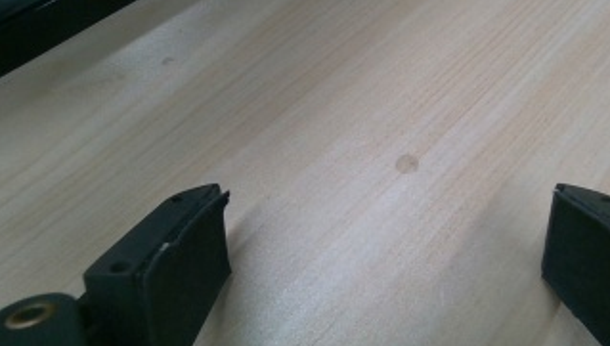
The point at (371, 31) — depth?
Answer:
about 14.2 cm
Is the point at (413, 192) nearer to the camera than the point at (457, 60), or the other way round?
Answer:
the point at (413, 192)
In three-dimensional space, how far apart are the point at (331, 173) and the point at (371, 31)?
Answer:
about 5.7 cm
If you measured from the camera, how much farther would the point at (515, 2) be than the point at (331, 173)?
Answer:
about 2.9 cm
How far is the point at (444, 113) from where the picture was taken?
Answer:
about 12.2 cm
At what distance from the camera does the point at (29, 90) appear?
Answer:
about 13.9 cm
how far is it the point at (413, 192) to the point at (29, 90)
Answer:
about 12.3 cm
